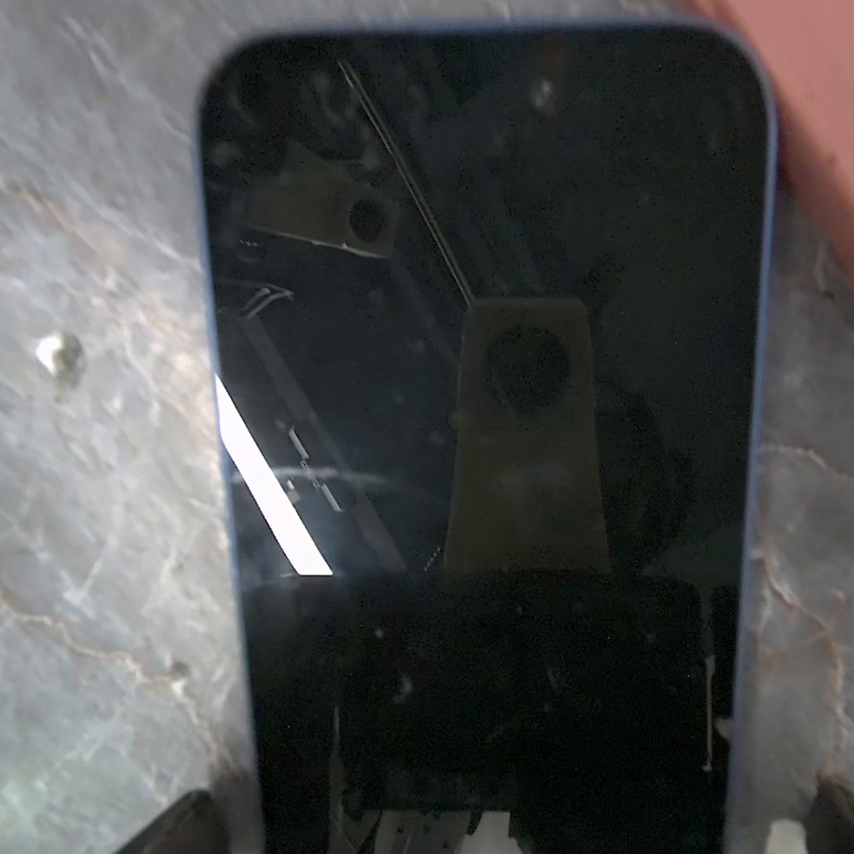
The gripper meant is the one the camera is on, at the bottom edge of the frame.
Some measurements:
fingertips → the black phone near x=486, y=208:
8.6 centimeters.
